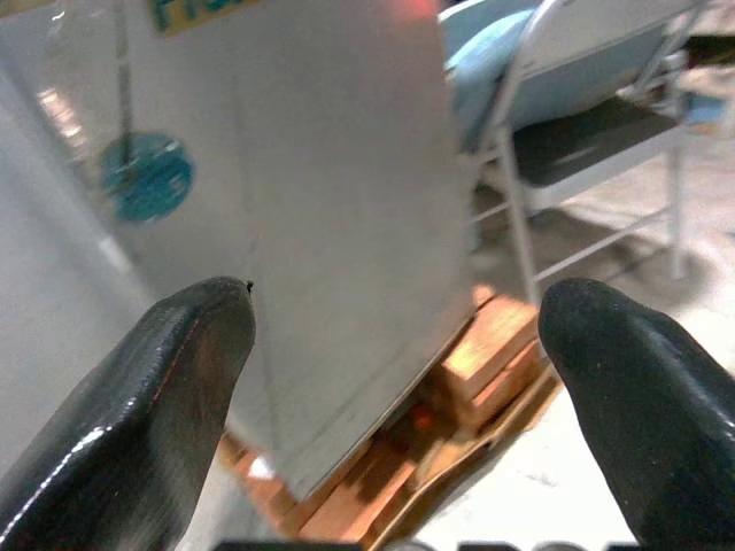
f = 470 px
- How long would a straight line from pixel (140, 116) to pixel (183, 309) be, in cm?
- About 34.4 cm apart.
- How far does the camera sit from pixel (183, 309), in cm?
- About 7.5 cm.
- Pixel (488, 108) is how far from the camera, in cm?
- The camera is 77.0 cm from pixel (488, 108).
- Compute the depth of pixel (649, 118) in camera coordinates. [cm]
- Somewhere near 89.8 cm.
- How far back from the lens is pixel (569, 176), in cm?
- It's roughly 82.8 cm from the lens.
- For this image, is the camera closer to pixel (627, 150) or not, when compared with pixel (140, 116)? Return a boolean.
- False
